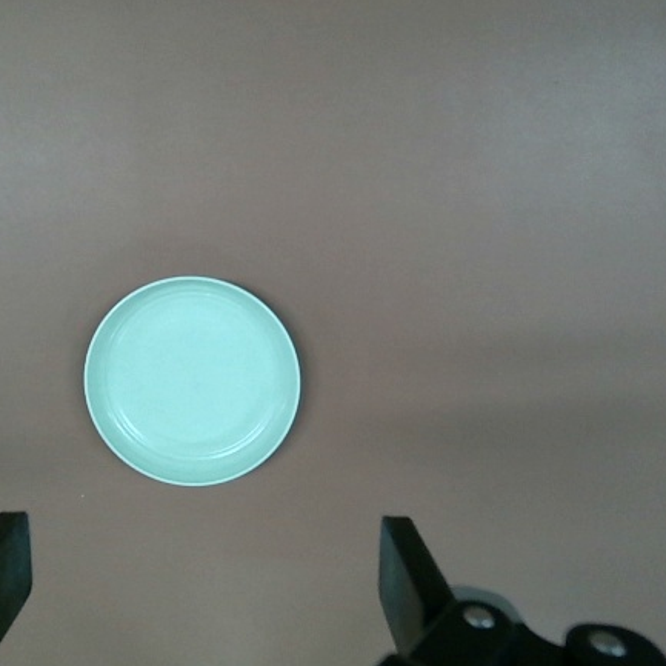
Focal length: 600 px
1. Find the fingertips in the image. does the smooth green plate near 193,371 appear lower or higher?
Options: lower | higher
higher
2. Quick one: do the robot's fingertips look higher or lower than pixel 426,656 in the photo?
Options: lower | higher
higher
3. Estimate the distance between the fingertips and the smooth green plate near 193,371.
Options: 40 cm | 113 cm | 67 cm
40 cm
